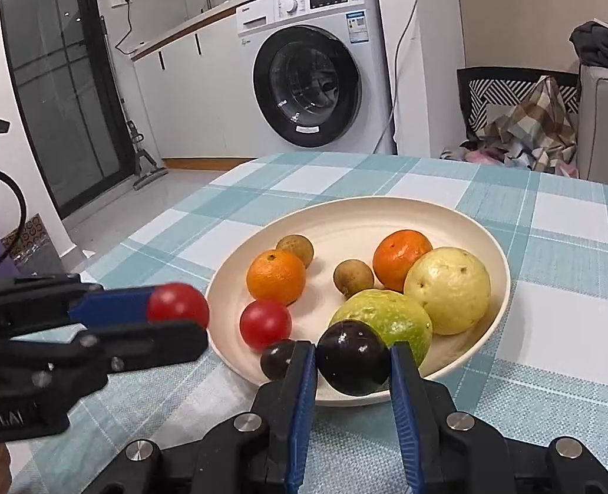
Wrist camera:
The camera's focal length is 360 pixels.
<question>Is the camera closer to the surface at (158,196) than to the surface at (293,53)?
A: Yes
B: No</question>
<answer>B: No</answer>
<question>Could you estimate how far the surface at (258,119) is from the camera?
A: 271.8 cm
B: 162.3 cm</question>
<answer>B: 162.3 cm</answer>
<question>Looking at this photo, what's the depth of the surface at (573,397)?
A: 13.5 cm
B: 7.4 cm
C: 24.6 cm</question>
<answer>A: 13.5 cm</answer>
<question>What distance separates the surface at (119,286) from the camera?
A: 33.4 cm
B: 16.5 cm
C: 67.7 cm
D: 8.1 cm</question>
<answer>A: 33.4 cm</answer>
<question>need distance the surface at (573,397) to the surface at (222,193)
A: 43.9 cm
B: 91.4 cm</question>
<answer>A: 43.9 cm</answer>
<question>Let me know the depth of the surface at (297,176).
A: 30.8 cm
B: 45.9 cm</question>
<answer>B: 45.9 cm</answer>
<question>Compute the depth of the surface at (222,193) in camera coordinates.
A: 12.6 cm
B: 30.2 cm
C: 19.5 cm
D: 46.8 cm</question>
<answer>D: 46.8 cm</answer>
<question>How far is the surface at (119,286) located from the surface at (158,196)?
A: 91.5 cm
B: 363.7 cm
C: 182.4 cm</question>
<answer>C: 182.4 cm</answer>
